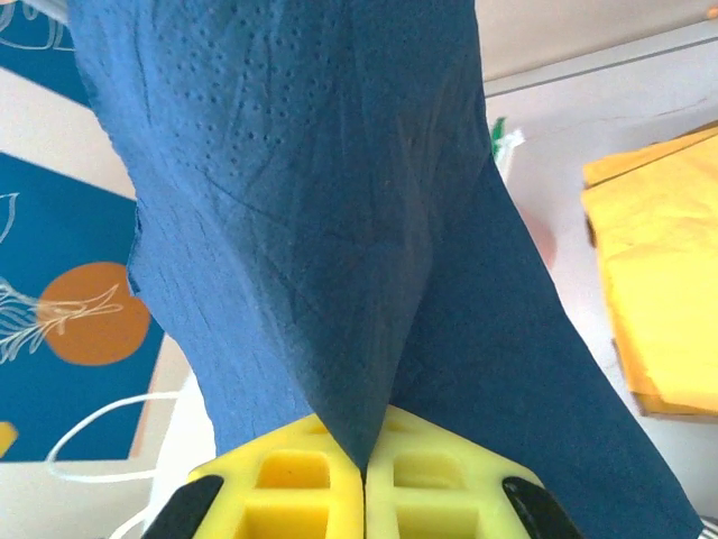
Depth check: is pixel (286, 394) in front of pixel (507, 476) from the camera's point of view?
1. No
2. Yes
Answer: 1.
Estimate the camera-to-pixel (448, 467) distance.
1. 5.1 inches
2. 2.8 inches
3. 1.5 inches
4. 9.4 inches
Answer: 2.
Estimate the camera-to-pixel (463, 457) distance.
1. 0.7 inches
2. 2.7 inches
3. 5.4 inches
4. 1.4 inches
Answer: 2.
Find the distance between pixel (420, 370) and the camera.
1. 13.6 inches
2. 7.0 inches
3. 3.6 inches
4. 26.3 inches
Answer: 3.
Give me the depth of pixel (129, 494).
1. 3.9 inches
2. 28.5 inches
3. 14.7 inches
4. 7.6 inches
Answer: 2.
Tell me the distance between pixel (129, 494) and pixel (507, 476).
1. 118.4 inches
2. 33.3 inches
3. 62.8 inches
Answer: 2.
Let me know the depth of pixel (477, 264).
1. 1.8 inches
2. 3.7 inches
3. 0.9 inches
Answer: 2.
